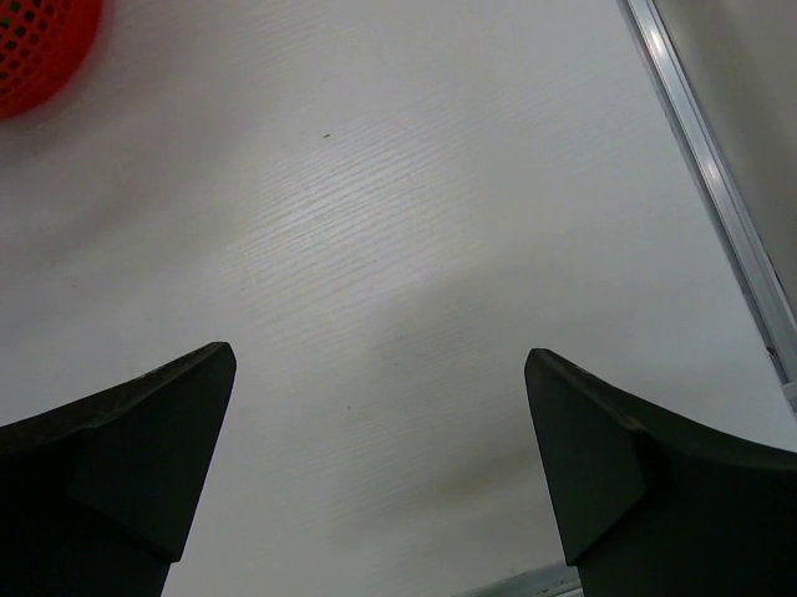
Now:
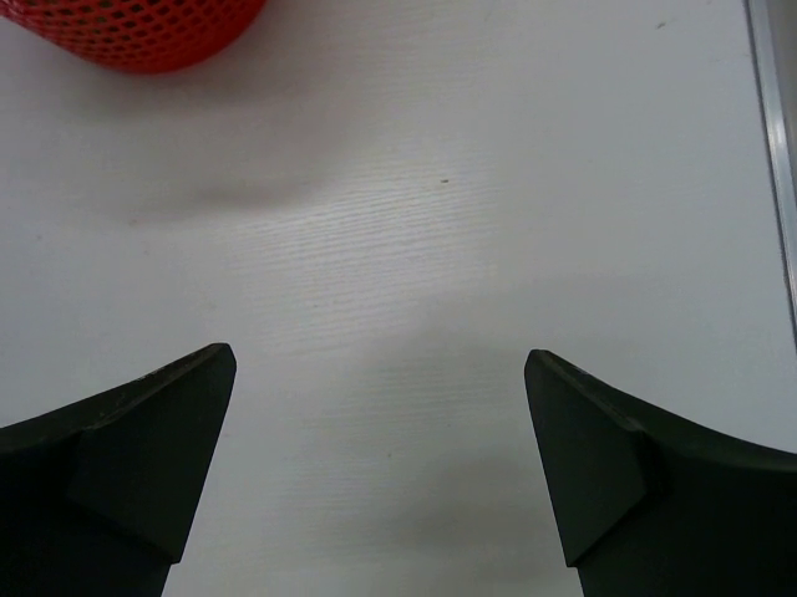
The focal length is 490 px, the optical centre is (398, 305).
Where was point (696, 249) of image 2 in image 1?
[580, 128]
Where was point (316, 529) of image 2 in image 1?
[302, 495]
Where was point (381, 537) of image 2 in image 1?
[363, 486]
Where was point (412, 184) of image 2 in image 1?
[296, 148]
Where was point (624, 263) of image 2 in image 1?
[515, 162]
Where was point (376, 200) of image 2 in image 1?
[267, 173]
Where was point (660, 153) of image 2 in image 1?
[521, 46]
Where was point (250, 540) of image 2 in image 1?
[245, 522]
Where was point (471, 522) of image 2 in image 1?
[441, 448]
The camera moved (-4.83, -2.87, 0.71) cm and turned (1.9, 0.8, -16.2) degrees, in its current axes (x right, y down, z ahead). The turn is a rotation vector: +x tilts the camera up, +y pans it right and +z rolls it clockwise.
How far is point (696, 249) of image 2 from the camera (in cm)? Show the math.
In image 1: (580, 128)
Lens distortion: small
Corrected for the turn = (580, 128) rotated by (-1.9, -0.8, 16.2) degrees = (610, 203)
Disparity in x = 610 - 696 = -86 px
Pixels from centre = 610 - 398 = 212 px
Depth = (focal length * move right - pixels from centre * move ahead) / disparity = (490 * (-4.83) - 212 * 0.71) / (-86) = (-2366.7 - 150.52) / (-86) = -2517.22 / (-86) = 29.3 cm
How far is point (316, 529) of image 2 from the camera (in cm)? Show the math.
In image 1: (302, 495)
Lens distortion: small
Corrected for the turn = (302, 495) rotated by (-1.9, -0.8, 16.2) degrees = (241, 478)
Disparity in x = 241 - 316 = -75 px
Pixels from centre = 241 - 398 = -157 px
Depth = (focal length * move right - pixels from centre * move ahead) / disparity = (490 * (-4.83) - (-157) * 0.71) / (-75) = (-2366.7 - (-111.47)) / (-75) = -2255.23 / (-75) = 30.1 cm
